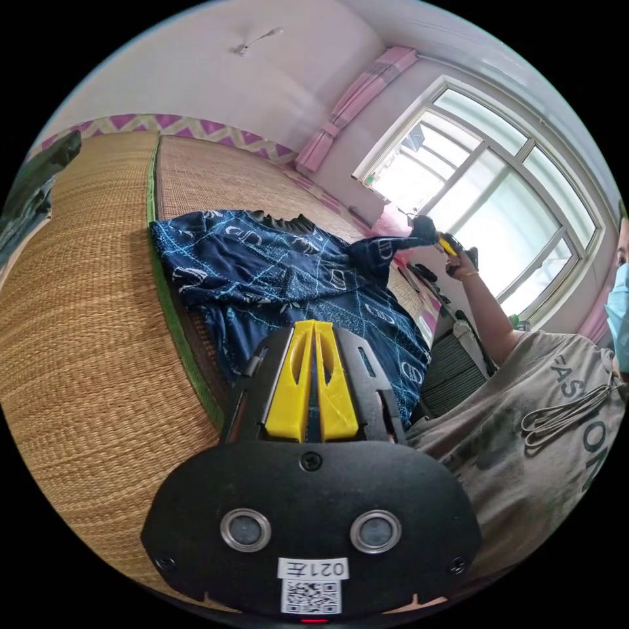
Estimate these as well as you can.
Q: Identify the one closer to the camera: the surface at x=365, y=253 or the surface at x=329, y=400.
A: surface at x=329, y=400
Q: depth from camera for the surface at x=409, y=167
[feet] Number only.
A: 5
Q: Give me the depth of the surface at x=437, y=356. [feet] Number only.
A: 5
Q: For the surface at x=381, y=227 and the surface at x=380, y=333, how much farther from the camera is the first? [feet] Number only.
A: 3
Q: Estimate the true distance between the surface at x=365, y=253 and the surface at x=380, y=333. [feet] Number only.
A: 1
Q: Along the viewing direction, how far away is the surface at x=459, y=364? [feet] Number only.
A: 5
Q: What's the straight distance from the surface at x=381, y=227 over to the surface at x=459, y=364? [feet] Number only.
A: 5
